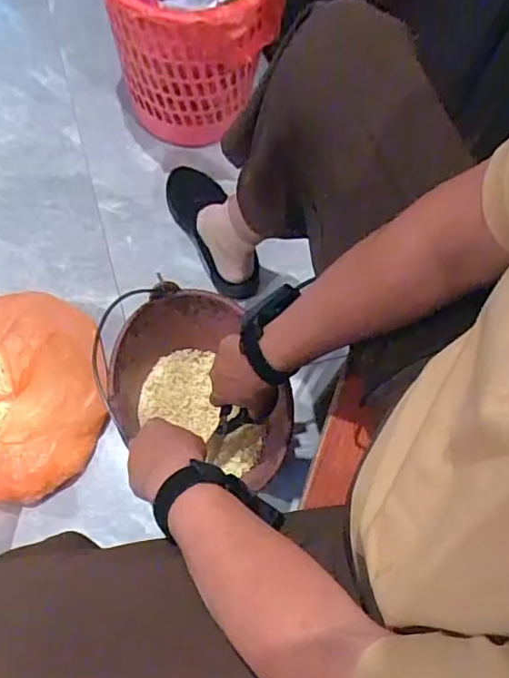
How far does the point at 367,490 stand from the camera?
1.255 ft

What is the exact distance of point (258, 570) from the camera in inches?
12.48

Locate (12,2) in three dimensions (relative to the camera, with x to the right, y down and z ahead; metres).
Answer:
(-0.448, -0.582, 1.176)

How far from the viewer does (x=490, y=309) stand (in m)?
0.34

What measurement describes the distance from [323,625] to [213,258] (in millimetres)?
715

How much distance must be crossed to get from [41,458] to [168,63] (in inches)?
22.60

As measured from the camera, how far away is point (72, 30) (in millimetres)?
1133

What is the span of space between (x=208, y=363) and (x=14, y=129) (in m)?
0.55

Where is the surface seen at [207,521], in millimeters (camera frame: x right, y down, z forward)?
(-33, 127, 359)

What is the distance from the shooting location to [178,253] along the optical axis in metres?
0.96

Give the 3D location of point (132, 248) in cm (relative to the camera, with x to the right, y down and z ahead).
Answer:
(-20.4, -13.2, 96.3)

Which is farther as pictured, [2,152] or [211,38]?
[2,152]

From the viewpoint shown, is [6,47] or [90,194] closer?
[90,194]

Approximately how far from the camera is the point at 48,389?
2.385ft

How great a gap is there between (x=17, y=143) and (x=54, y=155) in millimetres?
72

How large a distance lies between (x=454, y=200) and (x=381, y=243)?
0.196 feet

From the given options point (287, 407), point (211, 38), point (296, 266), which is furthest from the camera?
point (296, 266)

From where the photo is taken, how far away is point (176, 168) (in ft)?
3.25

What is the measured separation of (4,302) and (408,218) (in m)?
0.56

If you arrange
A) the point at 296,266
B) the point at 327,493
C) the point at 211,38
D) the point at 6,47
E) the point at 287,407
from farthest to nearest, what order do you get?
the point at 6,47 > the point at 296,266 > the point at 211,38 > the point at 287,407 > the point at 327,493

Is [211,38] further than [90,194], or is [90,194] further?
[90,194]

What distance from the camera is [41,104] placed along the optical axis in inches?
41.59

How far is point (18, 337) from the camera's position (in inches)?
26.98
